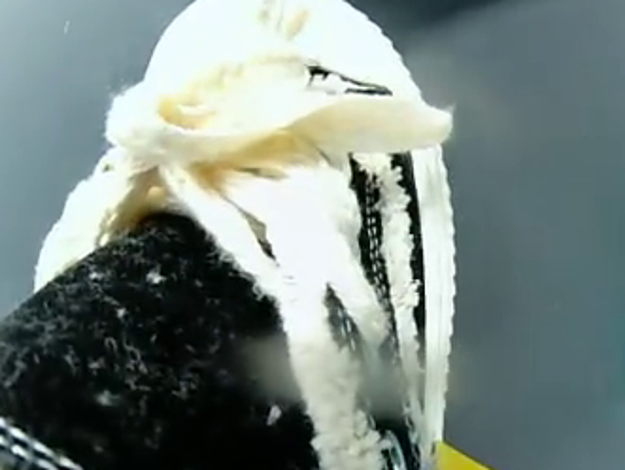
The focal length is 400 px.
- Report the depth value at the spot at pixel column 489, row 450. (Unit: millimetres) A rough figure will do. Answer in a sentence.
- The image puts the spot at pixel column 489, row 450 at a depth of 216 millimetres.
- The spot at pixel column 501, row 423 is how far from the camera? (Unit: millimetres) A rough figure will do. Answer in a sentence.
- From the lens, the spot at pixel column 501, row 423 is about 217 millimetres away.
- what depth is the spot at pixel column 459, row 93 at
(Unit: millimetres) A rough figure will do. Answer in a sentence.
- The distance from the camera to the spot at pixel column 459, row 93 is 234 millimetres.
